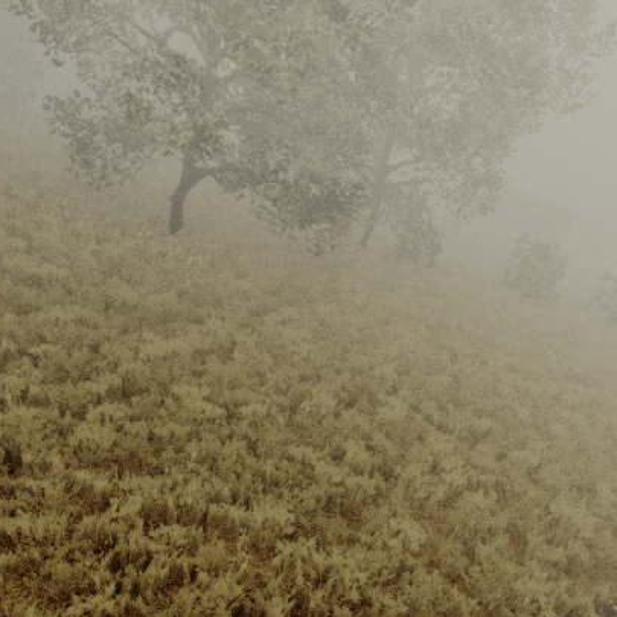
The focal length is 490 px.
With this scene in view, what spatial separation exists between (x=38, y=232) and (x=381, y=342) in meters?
9.16

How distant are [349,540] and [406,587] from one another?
1.07 metres

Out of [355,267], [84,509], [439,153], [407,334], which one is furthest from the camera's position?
[355,267]

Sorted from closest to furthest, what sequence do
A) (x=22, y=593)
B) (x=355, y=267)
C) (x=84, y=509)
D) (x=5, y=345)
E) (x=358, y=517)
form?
1. (x=22, y=593)
2. (x=84, y=509)
3. (x=358, y=517)
4. (x=5, y=345)
5. (x=355, y=267)

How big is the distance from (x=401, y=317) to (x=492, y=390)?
181 inches

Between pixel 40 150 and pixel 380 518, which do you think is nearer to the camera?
pixel 380 518

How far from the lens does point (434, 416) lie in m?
9.36

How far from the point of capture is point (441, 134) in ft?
62.5

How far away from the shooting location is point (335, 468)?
695cm

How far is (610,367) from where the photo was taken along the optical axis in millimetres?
15450

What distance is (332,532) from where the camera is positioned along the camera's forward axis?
556 cm

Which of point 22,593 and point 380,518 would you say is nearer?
point 22,593

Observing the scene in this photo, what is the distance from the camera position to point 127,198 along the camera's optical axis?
803 inches

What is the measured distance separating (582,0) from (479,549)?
20.9 m

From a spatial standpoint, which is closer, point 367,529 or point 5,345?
point 367,529

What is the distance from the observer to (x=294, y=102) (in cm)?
1831

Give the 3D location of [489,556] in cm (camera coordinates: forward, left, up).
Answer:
(602, -244, -335)

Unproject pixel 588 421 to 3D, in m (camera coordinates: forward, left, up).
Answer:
(10.07, -6.32, -2.54)

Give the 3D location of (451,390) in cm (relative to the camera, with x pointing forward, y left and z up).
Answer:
(1073, -331, -191)

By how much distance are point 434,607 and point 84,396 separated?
5.84 meters

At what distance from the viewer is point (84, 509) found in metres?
5.82

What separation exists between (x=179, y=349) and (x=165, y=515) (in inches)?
148

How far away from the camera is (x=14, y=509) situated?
5481 millimetres
